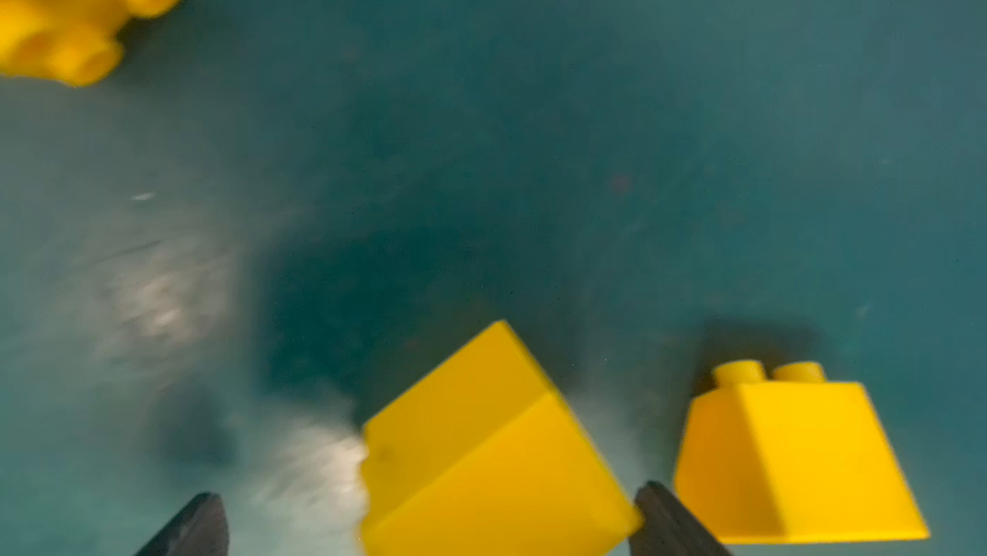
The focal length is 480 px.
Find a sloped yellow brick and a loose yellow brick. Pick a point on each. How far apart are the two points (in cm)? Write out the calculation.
Sloped yellow brick: pixel (796, 463), depth: about 9.7 cm
Loose yellow brick: pixel (493, 478), depth: about 8.0 cm
Offset in the image plane: about 6.5 cm
Depth offset = 9.7 - 8.0 = 1.7 cm
Straight-line distance = sqrt(offset in the image plane^2 + depth offset^2) = sqrt(6.5^2 + 1.7^2) = 6.7 cm
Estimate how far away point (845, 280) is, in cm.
11.5
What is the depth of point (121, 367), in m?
0.099
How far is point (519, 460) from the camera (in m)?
0.081
